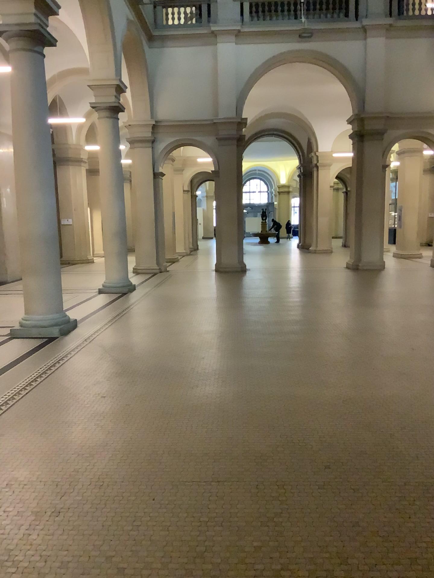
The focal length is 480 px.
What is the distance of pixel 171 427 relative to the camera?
3699mm

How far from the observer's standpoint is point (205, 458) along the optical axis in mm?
3188

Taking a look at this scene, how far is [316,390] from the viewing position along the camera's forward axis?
174 inches

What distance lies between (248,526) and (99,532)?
0.76 meters

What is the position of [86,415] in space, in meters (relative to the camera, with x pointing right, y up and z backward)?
(-1.07, -1.10, -3.95)

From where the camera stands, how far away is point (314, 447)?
3307mm

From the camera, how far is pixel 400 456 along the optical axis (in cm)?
316

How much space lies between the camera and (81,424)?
3773 mm

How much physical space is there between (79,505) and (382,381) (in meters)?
3.04

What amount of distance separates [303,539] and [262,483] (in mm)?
534

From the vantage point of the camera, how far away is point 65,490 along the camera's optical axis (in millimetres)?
2842

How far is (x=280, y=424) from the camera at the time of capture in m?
3.70

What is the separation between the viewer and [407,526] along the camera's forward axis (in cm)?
244

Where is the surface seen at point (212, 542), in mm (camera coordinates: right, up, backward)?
(-18, -1273, -2354)

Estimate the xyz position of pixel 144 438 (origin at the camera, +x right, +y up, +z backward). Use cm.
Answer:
(-52, -114, -351)
